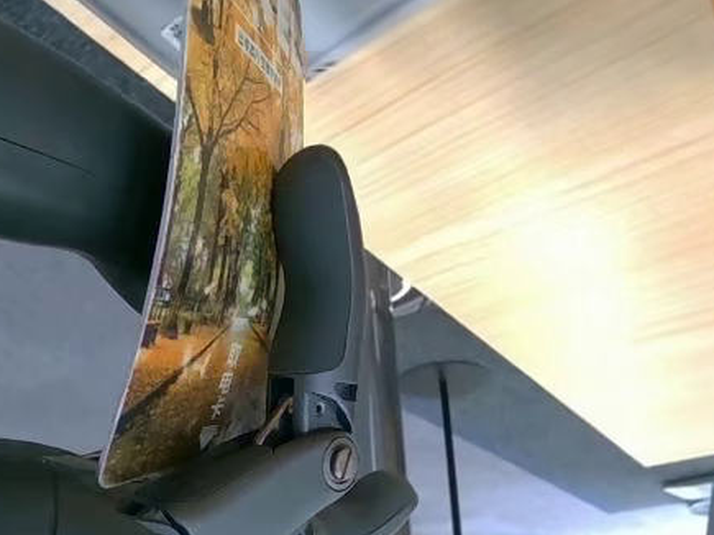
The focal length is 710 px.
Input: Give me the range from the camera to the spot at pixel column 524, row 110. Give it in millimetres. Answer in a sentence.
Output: The camera is separated from the spot at pixel column 524, row 110 by 234 mm.
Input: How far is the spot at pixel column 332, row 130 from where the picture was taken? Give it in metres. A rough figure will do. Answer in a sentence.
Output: From where the picture was taken, the spot at pixel column 332, row 130 is about 0.24 m away.
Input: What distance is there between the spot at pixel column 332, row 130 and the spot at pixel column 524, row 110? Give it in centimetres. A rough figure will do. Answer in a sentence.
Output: The spot at pixel column 524, row 110 lies at a distance from the spot at pixel column 332, row 130 of about 6 cm.
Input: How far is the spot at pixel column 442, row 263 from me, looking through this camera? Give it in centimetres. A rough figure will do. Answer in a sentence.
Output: Measured from the camera, the spot at pixel column 442, row 263 is 30 cm away.
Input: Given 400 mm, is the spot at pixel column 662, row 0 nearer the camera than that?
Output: yes
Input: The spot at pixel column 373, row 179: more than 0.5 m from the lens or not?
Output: no
